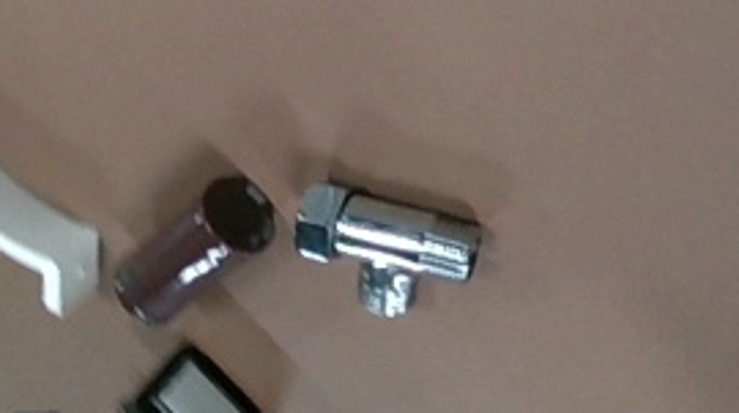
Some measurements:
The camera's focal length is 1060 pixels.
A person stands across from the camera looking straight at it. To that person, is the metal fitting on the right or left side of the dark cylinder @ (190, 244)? Left.
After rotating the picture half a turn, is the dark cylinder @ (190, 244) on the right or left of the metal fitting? Right.
